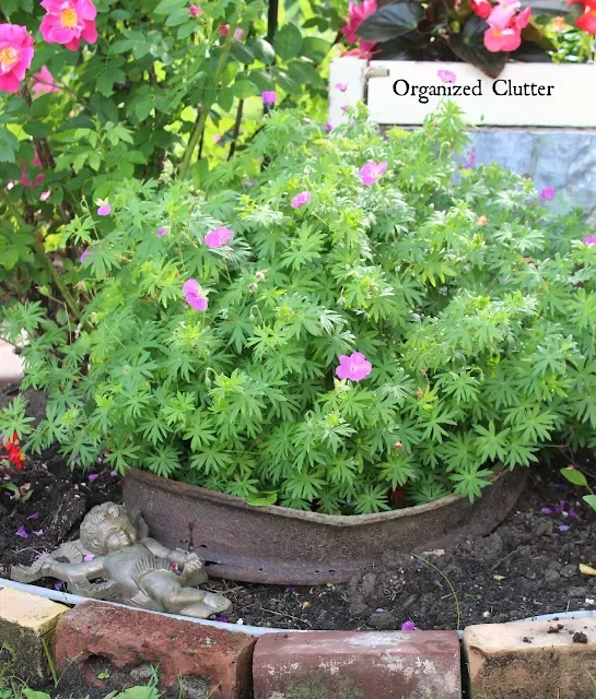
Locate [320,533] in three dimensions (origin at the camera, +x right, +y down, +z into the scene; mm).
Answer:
(55, 440, 2396)

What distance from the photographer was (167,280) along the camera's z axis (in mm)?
2297

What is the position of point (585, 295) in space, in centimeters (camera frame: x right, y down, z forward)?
(71, -13, 248)

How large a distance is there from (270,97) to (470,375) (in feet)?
3.93

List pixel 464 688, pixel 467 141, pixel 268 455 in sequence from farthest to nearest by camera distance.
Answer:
pixel 467 141 → pixel 268 455 → pixel 464 688

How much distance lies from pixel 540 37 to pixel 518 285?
1274 mm

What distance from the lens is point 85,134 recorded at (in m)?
2.88

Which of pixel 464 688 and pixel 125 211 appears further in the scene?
pixel 125 211

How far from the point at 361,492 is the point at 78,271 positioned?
43.9 inches

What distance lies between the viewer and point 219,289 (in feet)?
7.96

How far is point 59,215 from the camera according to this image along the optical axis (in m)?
3.47

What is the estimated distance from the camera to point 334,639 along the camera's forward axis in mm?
1967

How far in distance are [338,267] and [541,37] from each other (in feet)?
5.44

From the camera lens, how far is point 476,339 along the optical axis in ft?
7.39

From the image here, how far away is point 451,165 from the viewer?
110 inches

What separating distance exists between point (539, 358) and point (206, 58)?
55.6 inches

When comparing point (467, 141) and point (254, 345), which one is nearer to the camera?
point (254, 345)

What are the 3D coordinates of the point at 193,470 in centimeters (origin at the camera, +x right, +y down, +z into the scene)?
(-26, 30, 252)

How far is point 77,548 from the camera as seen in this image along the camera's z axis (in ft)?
8.09

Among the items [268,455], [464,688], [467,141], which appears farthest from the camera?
[467,141]

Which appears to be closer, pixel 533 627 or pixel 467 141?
pixel 533 627

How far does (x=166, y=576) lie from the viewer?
2.30 m

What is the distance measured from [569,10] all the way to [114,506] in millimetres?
2208
